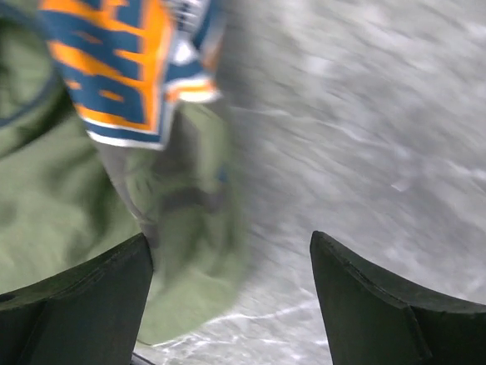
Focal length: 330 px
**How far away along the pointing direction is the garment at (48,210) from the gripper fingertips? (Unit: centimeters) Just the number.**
5.5

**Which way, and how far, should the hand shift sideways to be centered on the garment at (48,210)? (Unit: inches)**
5.1 left

